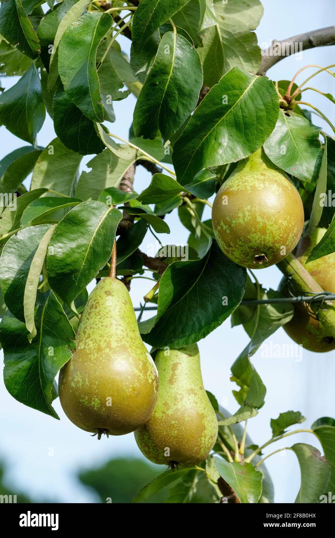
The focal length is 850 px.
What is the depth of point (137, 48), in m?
0.562
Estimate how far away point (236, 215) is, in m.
0.545
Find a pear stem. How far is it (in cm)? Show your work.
Position in the image: (113, 262)
Endpoints: (112, 277), (114, 239)
Size in pixels = sqrt((114 - 112)**2 + (277 - 239)**2) = 38 px
Physical size ~ 2.6 cm
Distance from the camera = focal length * physical size / size in pixels = 850 * 2.6 / 38 = 58.2 cm
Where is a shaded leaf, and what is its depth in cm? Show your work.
Position in the image: (226, 124)
Endpoints: (177, 173), (270, 81)
Size in pixels = sqrt((270 - 177)**2 + (173 - 81)**2) = 131 px
Physical size ~ 8.5 cm
Distance from the camera = focal length * physical size / size in pixels = 850 * 8.5 / 131 = 55.2 cm
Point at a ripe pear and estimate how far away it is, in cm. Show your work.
Position in the image: (109, 367)
Endpoints: (107, 434), (109, 277)
Size in pixels = sqrt((109 - 107)**2 + (434 - 277)**2) = 157 px
Physical size ~ 9.8 cm
Distance from the camera = focal length * physical size / size in pixels = 850 * 9.8 / 157 = 53.1 cm
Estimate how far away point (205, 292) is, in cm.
59.7
